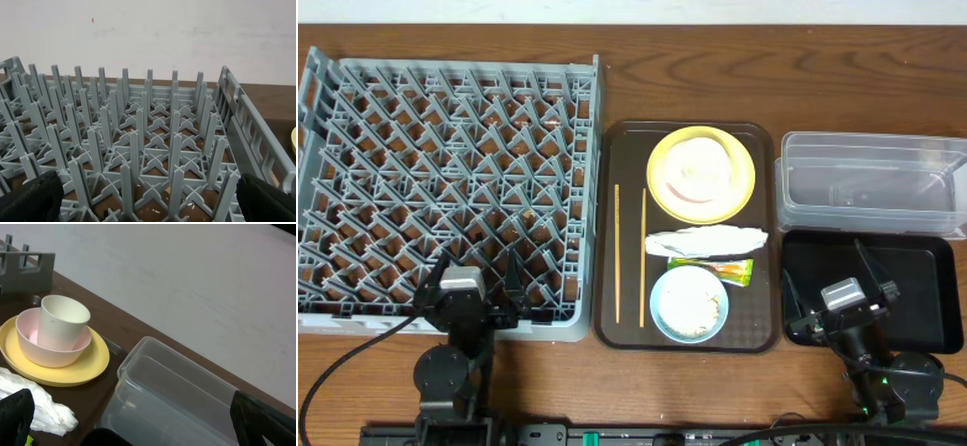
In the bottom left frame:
Depth ordering question: pixel [179, 283] in front of the pink bowl at pixel [50, 358] relative to the camera? (Y/N) N
What's the distance to pixel [195, 243] from the camera position? 20.8 inches
Is pixel [23, 274] at a shallower depth than pixel [147, 252]? (Y/N) Y
Could you work out the distance between the pink bowl at pixel [50, 358] and pixel [250, 259]? 20.1 inches
If you stretched a string from pixel [23, 274] straight to pixel [195, 243], how long would it be? 16.7 inches
Of pixel [39, 390] and pixel [250, 259], which one is farther from the camera? pixel [250, 259]
Judge whether pixel [172, 248] lies more than 10 inches away from the camera. (Y/N) Y
